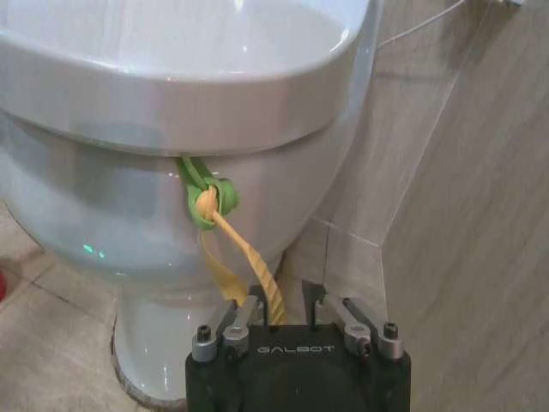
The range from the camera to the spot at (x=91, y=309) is 57 centimeters.
